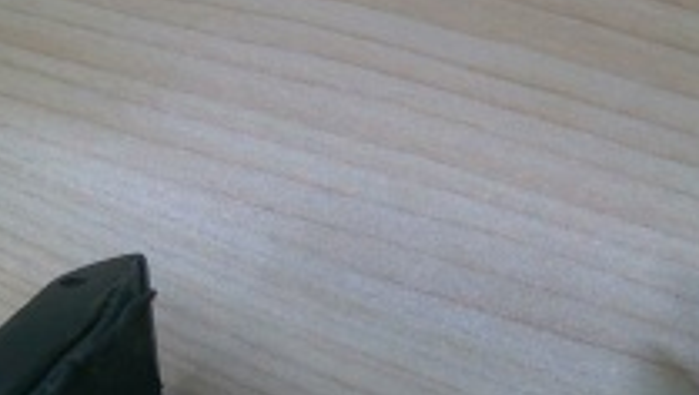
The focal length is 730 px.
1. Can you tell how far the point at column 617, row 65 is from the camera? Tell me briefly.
That's 0.134 m.
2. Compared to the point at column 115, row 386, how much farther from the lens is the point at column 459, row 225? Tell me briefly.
Something like 0.042 m.
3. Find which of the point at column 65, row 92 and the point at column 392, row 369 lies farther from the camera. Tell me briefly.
The point at column 65, row 92, I'd say.
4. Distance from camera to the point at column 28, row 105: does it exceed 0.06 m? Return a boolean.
True
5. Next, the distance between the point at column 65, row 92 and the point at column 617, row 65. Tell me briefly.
About 0.101 m.
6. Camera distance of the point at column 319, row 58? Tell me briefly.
0.137 m, roughly.
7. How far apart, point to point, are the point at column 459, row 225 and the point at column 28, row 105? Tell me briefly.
approx 0.079 m
